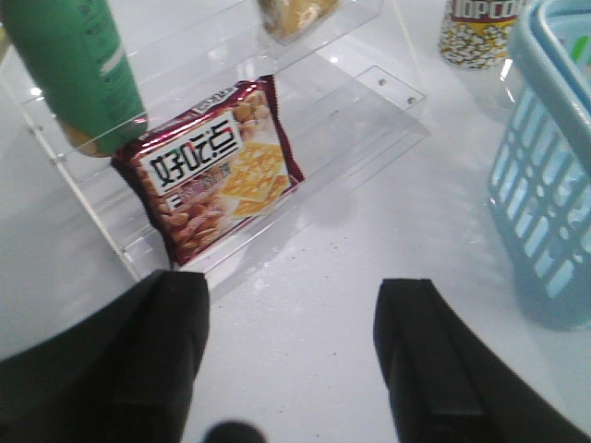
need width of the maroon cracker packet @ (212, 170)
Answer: 0.136m.
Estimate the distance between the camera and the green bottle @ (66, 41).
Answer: 0.284m.
